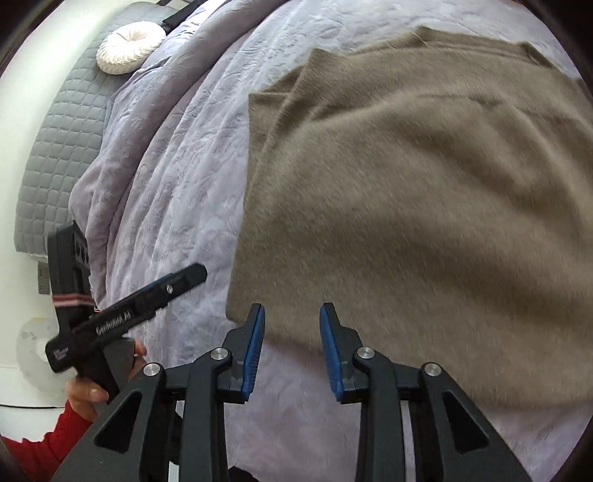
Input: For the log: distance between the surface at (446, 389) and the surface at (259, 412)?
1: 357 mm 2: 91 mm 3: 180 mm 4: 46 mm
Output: 3
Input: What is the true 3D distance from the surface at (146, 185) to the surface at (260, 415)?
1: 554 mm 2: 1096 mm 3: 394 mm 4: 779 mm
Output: 3
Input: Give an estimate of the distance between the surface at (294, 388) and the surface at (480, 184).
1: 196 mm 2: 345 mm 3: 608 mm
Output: 1
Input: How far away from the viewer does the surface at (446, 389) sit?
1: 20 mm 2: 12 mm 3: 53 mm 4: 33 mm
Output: 3
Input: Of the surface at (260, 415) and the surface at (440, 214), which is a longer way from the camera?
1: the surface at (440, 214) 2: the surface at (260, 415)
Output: 2
